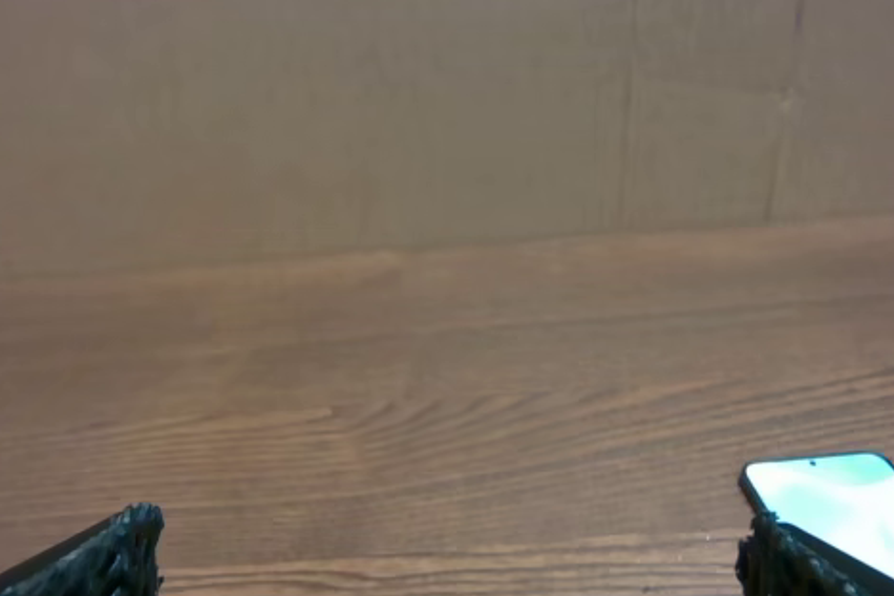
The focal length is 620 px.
gripper advance to level with the phone: 161 mm.
the phone lateral position vs fingertips: Right by 186 mm.
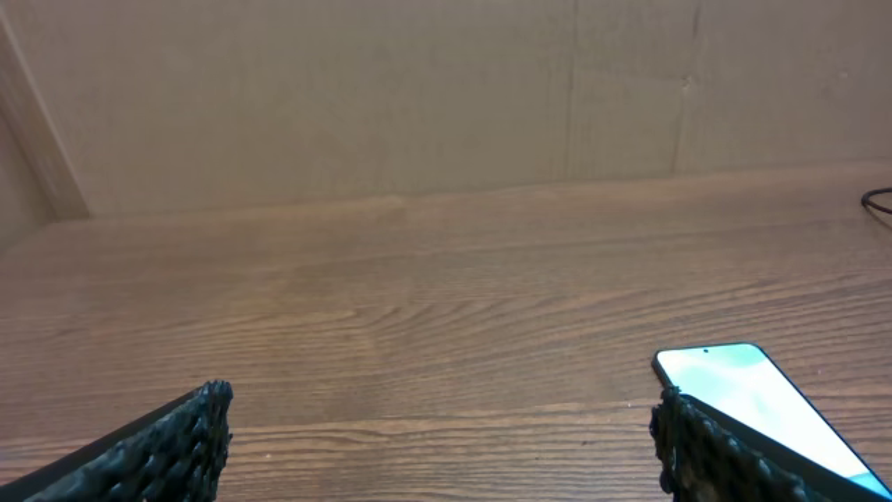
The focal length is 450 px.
gripper advance to level with the phone: 161 mm.
the phone lateral position vs fingertips: Right by 187 mm.
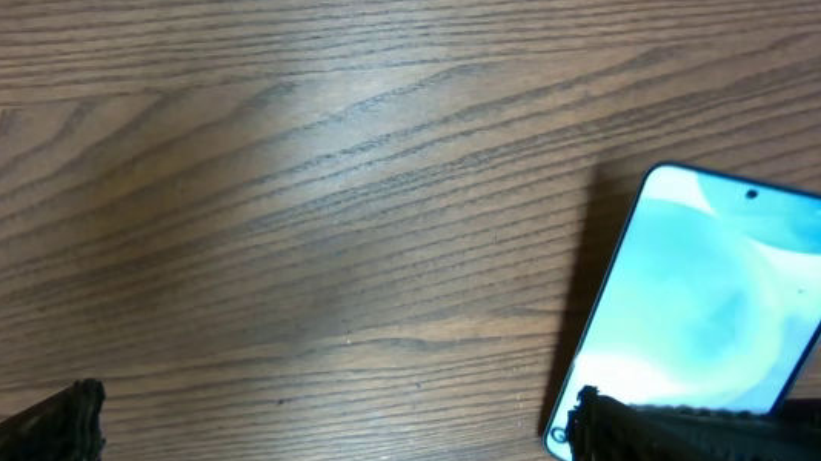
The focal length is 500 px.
gripper advance to level with the phone: 109 mm.
the phone lateral position vs fingertips: Right by 161 mm.
